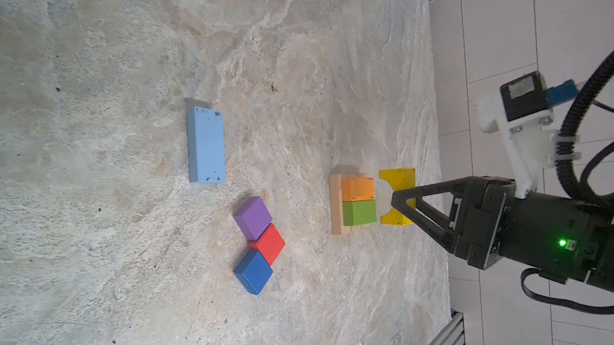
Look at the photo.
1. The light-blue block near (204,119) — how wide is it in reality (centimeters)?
3.1 centimeters
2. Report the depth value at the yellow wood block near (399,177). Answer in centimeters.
The camera is 33.6 centimeters from the yellow wood block near (399,177).
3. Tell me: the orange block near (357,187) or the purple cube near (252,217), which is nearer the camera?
Closer: the purple cube
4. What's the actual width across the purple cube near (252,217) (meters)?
I'd say 0.033 meters.
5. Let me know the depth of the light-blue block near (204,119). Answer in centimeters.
Close to 26.2 centimeters.
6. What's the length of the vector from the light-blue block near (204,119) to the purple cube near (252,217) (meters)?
I get 0.096 meters.
